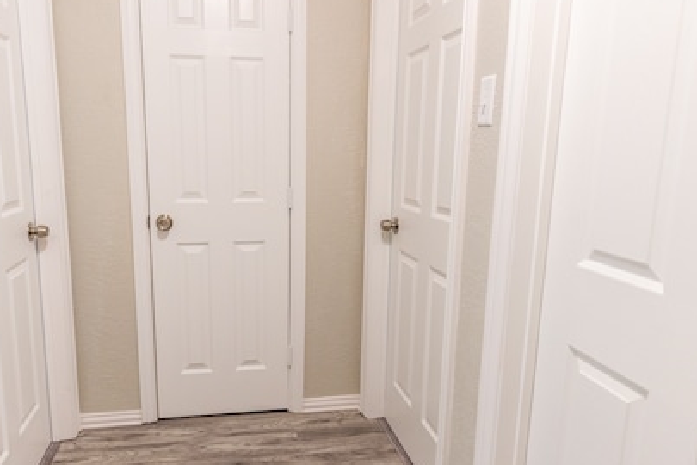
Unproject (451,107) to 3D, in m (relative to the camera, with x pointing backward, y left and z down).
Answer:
(-1.60, -0.32, -0.39)

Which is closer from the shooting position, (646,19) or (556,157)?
(646,19)

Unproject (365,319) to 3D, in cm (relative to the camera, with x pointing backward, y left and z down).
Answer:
(-223, -7, 39)

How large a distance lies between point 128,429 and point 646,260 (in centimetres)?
206

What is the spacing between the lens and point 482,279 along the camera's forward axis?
126 centimetres

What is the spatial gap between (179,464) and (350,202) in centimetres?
128

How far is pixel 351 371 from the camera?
2.35 meters

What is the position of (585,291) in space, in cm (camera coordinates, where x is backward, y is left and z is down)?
(-103, -47, 12)

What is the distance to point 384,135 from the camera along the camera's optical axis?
2068mm

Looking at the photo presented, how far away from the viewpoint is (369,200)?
6.95 ft

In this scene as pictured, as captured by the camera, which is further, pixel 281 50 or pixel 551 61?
pixel 281 50

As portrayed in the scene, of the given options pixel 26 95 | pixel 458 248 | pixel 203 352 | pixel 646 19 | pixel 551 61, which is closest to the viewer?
pixel 646 19

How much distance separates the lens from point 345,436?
7.01 ft

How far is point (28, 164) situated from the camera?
1.73m

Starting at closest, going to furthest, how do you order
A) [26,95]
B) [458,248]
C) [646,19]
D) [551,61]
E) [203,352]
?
[646,19] → [551,61] → [458,248] → [26,95] → [203,352]

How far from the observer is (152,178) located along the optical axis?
1.96 metres

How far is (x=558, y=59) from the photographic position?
3.43ft

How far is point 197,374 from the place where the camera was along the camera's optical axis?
216cm

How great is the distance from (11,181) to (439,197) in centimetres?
145

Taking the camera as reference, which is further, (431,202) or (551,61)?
(431,202)

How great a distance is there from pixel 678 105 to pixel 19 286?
191 cm

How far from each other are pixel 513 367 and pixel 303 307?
3.92 feet

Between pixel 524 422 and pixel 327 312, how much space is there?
1.20m
